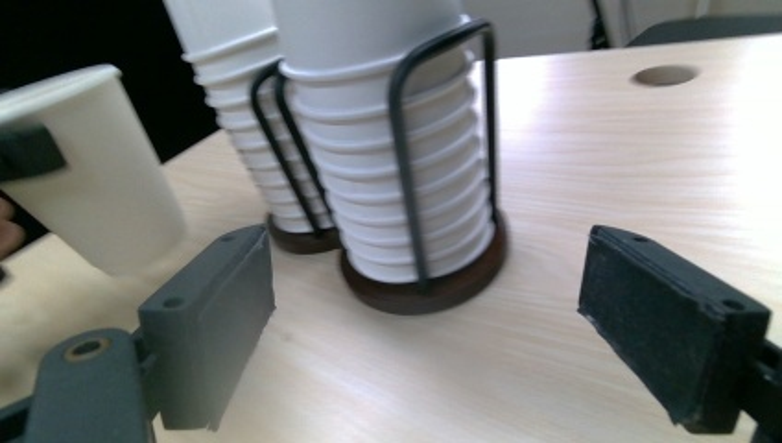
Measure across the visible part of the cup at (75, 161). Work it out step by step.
Physical span ≈ 13.2 cm
Endpoints: (40, 82), (124, 273)
Span in pixels = √((124 − 40)² + (273 − 82)²) = 209 px
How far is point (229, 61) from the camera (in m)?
0.22
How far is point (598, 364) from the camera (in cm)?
17.1
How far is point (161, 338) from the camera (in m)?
0.07
